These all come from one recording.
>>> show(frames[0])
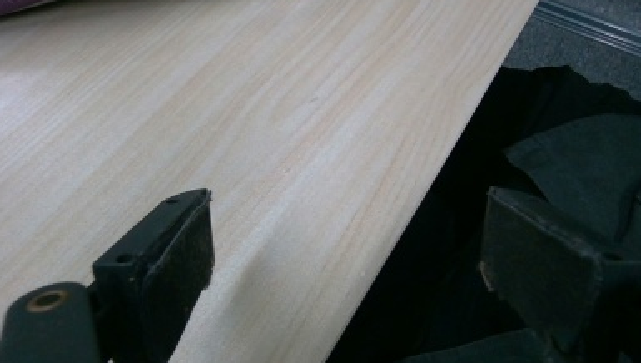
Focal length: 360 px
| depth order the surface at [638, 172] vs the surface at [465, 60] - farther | surface at [638, 172] |
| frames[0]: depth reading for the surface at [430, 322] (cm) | 23.0 |
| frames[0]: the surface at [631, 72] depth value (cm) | 86.9 |
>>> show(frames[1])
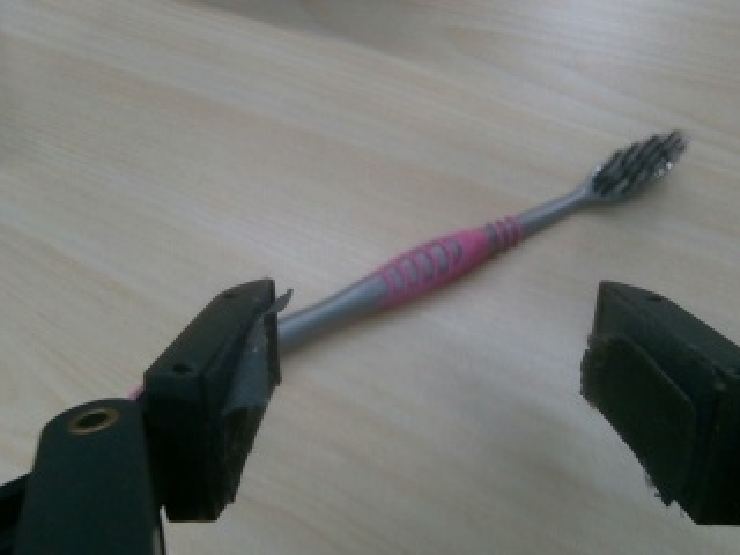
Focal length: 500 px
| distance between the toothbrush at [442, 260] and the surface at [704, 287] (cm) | 7.7 |
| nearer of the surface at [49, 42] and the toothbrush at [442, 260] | toothbrush at [442, 260] |
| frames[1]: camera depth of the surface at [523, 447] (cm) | 13.4 |
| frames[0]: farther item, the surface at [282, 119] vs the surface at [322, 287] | surface at [282, 119] |
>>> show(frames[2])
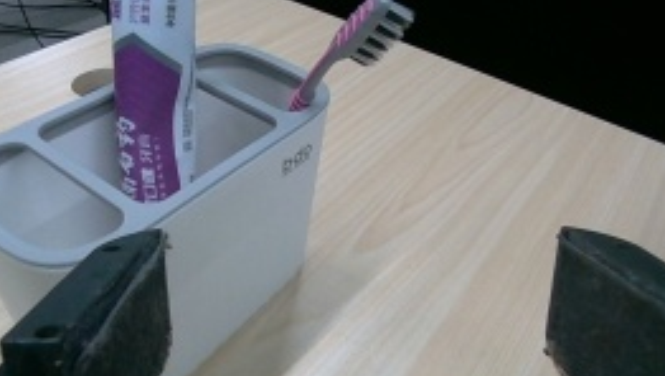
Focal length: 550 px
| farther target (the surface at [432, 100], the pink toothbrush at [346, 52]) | surface at [432, 100] |
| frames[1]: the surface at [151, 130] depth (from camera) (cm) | 20.4 |
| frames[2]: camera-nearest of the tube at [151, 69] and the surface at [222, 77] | tube at [151, 69] |
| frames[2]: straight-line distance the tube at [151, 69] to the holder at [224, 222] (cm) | 6.8 |
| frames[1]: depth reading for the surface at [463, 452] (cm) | 13.6 |
